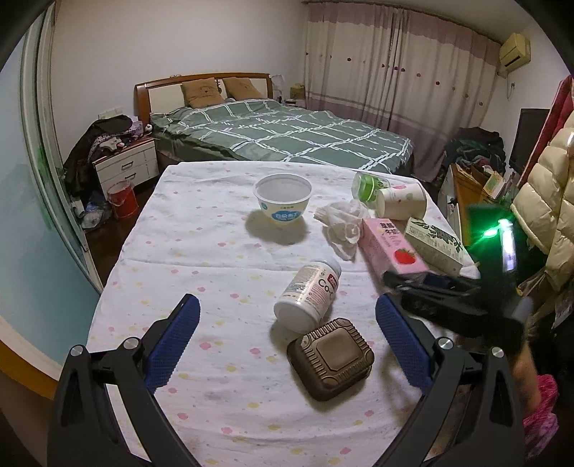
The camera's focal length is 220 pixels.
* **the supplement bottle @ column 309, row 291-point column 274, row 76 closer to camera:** the supplement bottle @ column 309, row 291
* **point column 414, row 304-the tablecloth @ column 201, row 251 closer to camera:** point column 414, row 304
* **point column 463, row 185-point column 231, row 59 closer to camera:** point column 463, row 185
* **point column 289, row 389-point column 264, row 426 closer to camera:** point column 264, row 426
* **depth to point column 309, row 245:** 312 millimeters
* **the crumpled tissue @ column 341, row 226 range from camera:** 314 millimeters
